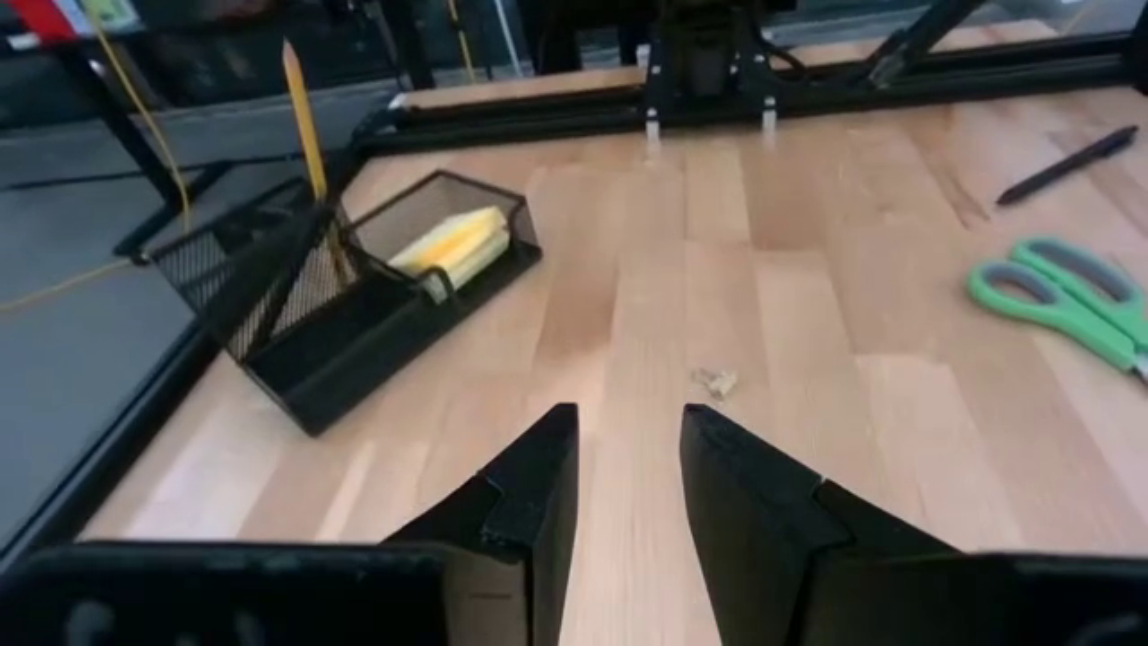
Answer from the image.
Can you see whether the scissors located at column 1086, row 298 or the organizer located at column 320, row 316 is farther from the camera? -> The organizer
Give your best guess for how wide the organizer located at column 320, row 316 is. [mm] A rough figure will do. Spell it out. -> One hundred thirty-six millimetres
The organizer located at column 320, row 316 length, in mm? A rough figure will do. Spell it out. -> Two hundred nine millimetres
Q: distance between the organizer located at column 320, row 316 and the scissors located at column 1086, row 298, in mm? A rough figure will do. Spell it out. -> Four hundred fifty-eight millimetres
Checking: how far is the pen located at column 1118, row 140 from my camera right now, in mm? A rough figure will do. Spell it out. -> Four hundred twenty-three millimetres
